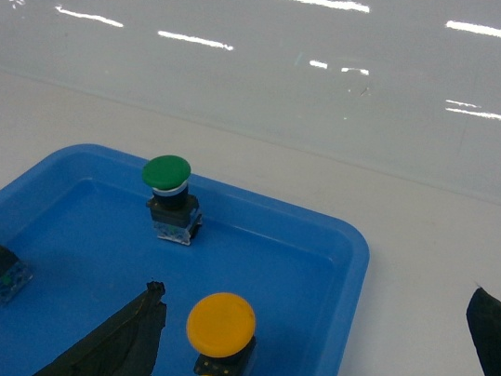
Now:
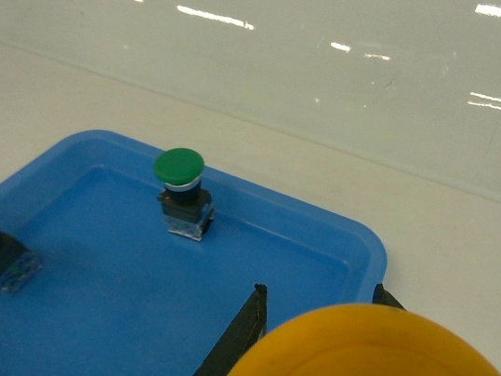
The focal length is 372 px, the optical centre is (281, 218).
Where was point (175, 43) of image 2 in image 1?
[158, 60]
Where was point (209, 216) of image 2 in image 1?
[197, 221]
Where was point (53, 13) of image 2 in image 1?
[38, 36]
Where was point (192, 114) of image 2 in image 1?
[177, 127]
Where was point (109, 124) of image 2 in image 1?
[95, 139]
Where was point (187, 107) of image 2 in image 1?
[172, 121]
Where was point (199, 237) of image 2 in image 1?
[188, 242]
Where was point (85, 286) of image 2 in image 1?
[76, 293]
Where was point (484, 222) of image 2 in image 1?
[461, 217]
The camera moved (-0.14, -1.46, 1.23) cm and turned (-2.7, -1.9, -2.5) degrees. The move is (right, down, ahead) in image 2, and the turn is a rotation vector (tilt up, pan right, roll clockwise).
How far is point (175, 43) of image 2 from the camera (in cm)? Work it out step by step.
In image 1: (158, 60)
Lens distortion: small
Corrected for the turn = (158, 60) rotated by (2.7, 1.9, 2.5) degrees = (176, 36)
Parallax in y = 36 - 43 = -7 px, too small to triangulate
Estimated depth ≈ 46.2 cm
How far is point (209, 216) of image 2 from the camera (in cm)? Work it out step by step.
In image 1: (197, 221)
Lens distortion: small
Corrected for the turn = (197, 221) rotated by (2.7, 1.9, 2.5) degrees = (210, 200)
Parallax in y = 200 - 216 = -16 px
Pixels from centre = 200 - 218 = -18 px
Depth = (focal length · move down - pixels from centre · move ahead) / parallax = (372 · (-1.46) - (-18) · 1.23) / (-16) = (-543.12 - (-22.14)) / (-16) = -520.98 / (-16) = 32.6 cm
